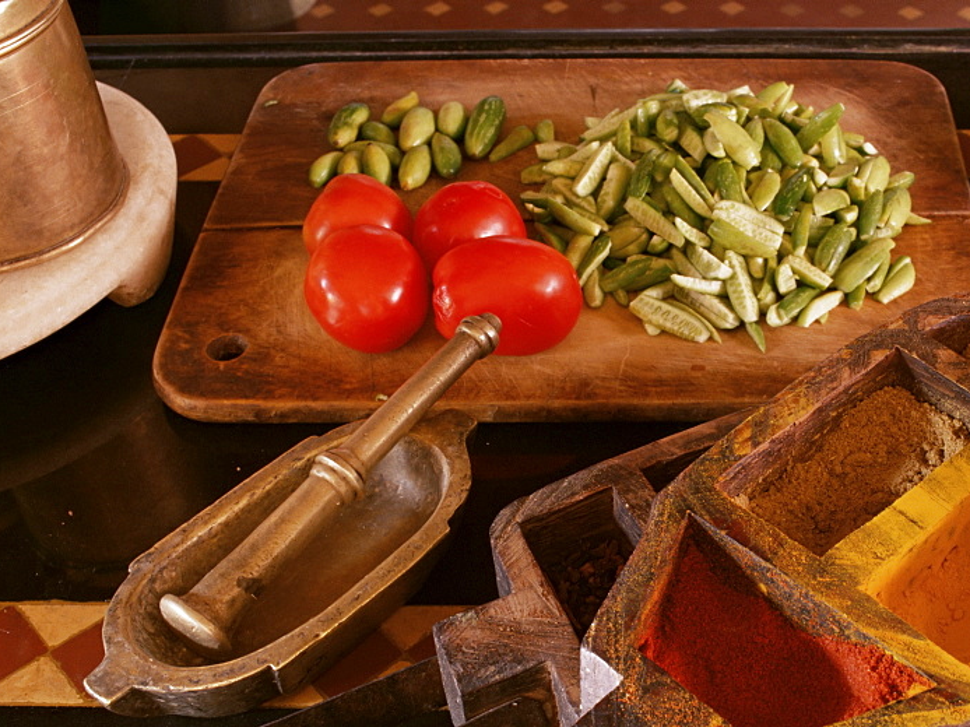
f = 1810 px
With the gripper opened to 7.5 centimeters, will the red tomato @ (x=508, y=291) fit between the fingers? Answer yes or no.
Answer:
yes
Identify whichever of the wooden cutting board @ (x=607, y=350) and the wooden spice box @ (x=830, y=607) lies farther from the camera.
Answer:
wooden cutting board
